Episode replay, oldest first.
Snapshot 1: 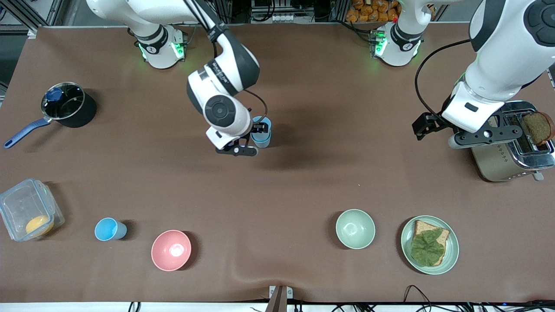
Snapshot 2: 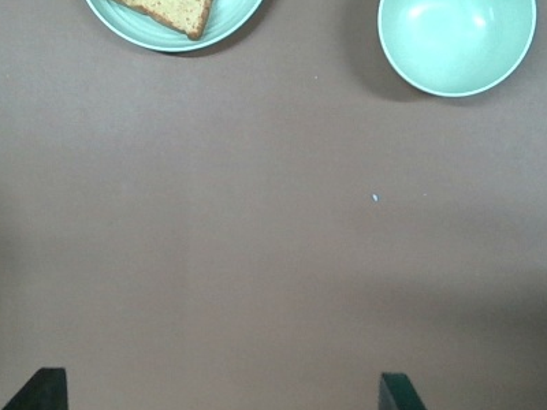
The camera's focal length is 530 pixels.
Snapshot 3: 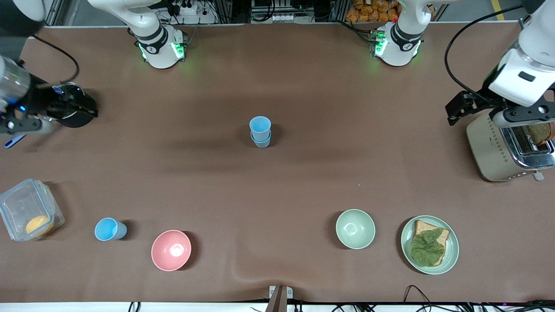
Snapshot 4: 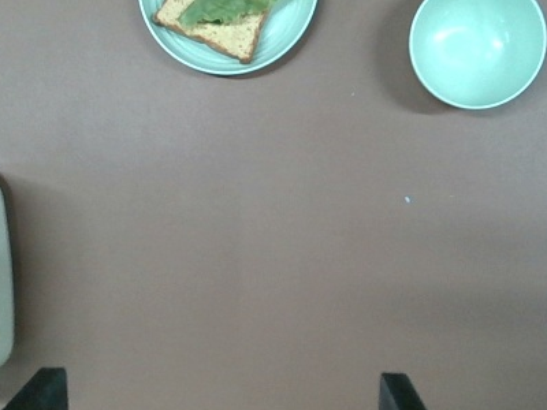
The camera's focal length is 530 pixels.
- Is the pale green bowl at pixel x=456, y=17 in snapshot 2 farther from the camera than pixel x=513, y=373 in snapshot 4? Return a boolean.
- false
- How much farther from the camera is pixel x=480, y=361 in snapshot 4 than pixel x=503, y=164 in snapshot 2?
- 9.1 centimeters
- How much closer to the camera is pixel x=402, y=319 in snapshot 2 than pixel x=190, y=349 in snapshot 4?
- 8.5 centimeters
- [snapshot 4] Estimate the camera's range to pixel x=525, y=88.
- 54.0 centimeters
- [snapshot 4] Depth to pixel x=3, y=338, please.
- 59.8 centimeters
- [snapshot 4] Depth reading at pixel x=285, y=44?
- 58.1 centimeters
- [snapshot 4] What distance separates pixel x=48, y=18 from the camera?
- 60.7 centimeters
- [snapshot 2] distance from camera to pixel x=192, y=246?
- 55.2 centimeters
